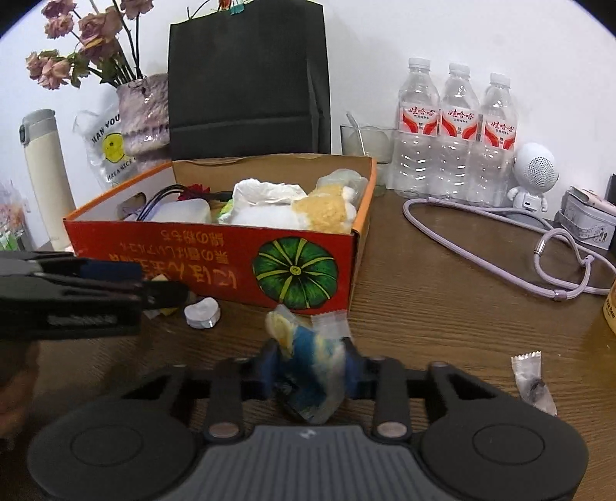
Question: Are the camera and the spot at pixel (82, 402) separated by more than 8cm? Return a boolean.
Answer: True

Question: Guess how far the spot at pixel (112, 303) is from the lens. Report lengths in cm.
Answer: 11.9cm.

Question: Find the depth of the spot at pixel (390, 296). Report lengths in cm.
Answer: 23.0cm.

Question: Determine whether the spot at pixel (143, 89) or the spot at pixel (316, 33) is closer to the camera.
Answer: The spot at pixel (316, 33).

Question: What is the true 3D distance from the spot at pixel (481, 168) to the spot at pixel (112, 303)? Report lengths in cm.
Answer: 47.7cm.

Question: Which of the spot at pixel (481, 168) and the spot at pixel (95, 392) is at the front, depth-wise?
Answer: The spot at pixel (95, 392).

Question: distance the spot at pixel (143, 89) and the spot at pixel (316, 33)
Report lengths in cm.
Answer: 31.1cm.

